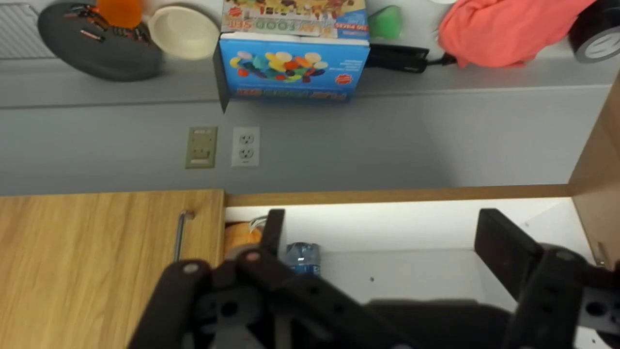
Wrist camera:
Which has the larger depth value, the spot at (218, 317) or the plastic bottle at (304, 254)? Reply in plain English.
The plastic bottle at (304, 254), I'd say.
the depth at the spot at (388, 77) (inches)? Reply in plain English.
Its depth is about 36.1 in.
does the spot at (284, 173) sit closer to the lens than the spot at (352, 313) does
no
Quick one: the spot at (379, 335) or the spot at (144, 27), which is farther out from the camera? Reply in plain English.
My answer is the spot at (144, 27).
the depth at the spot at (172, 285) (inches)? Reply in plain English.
Approximately 3.9 in.
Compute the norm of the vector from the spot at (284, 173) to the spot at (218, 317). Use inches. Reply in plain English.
About 28.4 in.
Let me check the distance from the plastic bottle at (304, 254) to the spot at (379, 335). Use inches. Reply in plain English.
Approximately 20.0 in.
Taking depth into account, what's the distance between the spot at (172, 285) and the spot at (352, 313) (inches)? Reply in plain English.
Straight line: 2.0 in.
